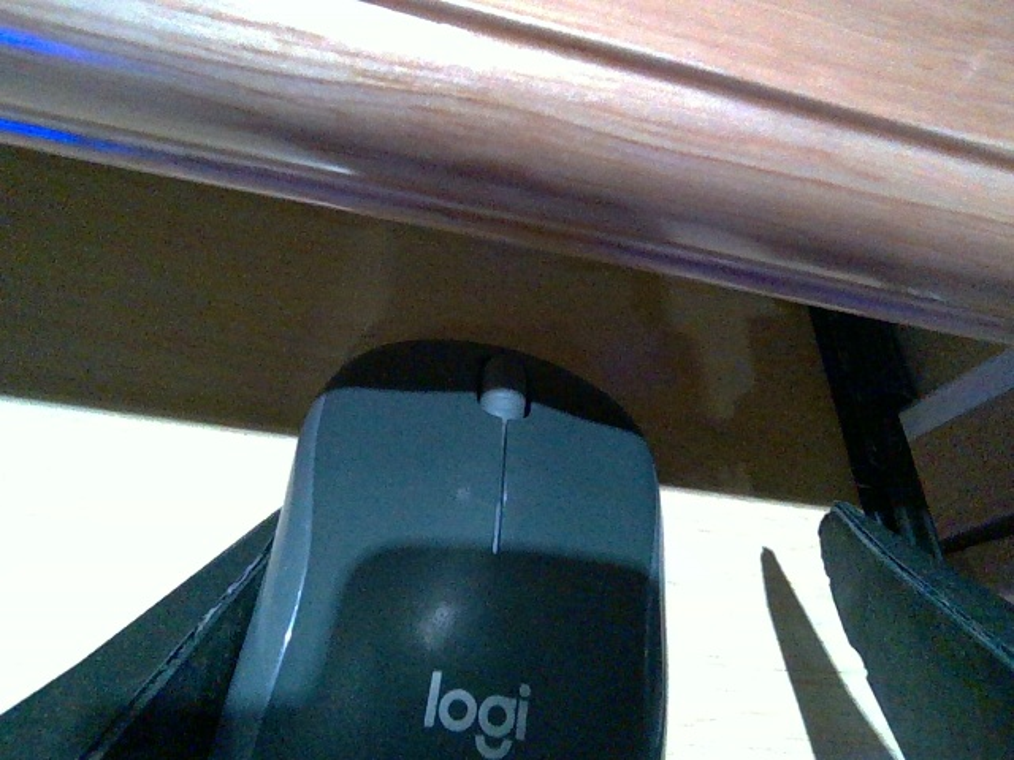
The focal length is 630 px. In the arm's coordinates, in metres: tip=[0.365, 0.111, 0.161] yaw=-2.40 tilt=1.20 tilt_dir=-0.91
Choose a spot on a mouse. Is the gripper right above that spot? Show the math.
Mouse: at (466, 588)
Spot straight below the gripper: (557, 528)
Offset right in the picture ≈ -0.016 m
Offset up in the picture ≈ -0.016 m
Picture right, in the arm's axes = (cos(yaw), sin(yaw)) = (cos(-2.40), sin(-2.40)) = (-0.737, -0.675)
Picture up, in the arm's axes = (-sin(yaw), cos(yaw)) = (0.675, -0.737)
Move = offset right × picture right + offset up × picture up = -0.016 × (-0.737, -0.675) + (-0.016) × (0.675, -0.737) = (0.001, 0.023) m
New position = tip + move = (0.365, 0.111) + (0.001, 0.023) = (0.366, 0.134) m
Length of the move = √(0.001² + 0.023²) = 0.023 m
Lined up (within 0.02 m)? 0.023 ≥ 0.02, so no
